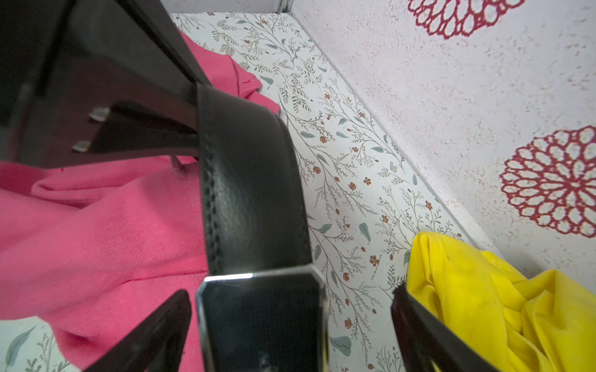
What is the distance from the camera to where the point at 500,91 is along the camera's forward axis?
37.8 centimetres

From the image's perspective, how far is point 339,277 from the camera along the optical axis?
328 mm

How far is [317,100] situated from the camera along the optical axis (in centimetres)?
49.1

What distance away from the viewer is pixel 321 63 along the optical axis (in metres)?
0.560

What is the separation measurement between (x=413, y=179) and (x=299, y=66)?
14.37 inches

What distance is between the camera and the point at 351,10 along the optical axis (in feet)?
1.676

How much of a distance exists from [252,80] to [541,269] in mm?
657

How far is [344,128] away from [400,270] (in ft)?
0.931

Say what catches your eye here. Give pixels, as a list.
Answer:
- buckle (262, 329)
- belt (253, 192)
- trousers (86, 226)

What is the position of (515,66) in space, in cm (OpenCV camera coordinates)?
(35.2, -18.0, 35.4)

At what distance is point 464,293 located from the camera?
32.5cm

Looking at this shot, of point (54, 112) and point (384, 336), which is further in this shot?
point (384, 336)

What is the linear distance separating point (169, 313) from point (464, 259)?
433mm

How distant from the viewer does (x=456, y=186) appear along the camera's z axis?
485mm

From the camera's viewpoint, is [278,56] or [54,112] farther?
[278,56]

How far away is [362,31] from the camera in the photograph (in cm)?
51.1

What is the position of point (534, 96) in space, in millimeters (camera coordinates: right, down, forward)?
(377, -135, 351)

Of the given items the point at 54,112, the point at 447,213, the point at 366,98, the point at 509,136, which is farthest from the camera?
the point at 366,98
